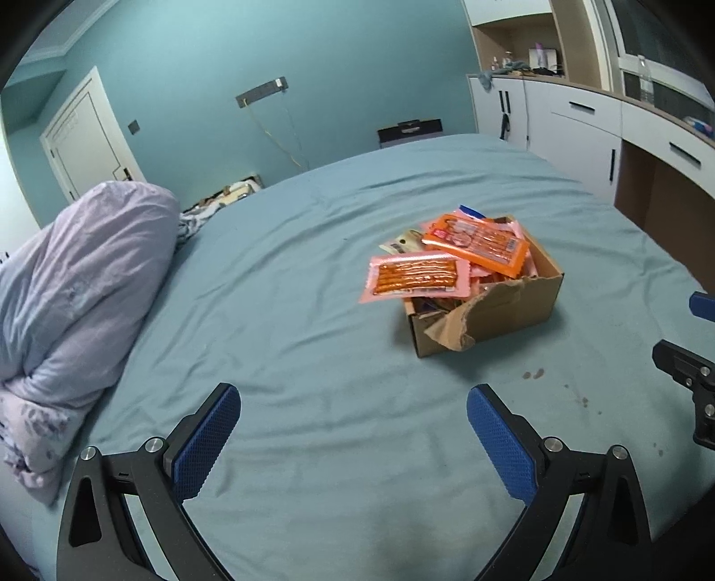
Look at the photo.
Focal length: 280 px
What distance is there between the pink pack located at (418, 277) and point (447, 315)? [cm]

5.2 centimetres

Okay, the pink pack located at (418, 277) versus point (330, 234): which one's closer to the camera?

The pink pack located at (418, 277)

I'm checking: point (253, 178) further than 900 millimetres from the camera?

Yes

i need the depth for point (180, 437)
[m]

0.067 metres

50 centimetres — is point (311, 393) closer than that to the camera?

Yes

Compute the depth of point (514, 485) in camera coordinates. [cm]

6.1 centimetres

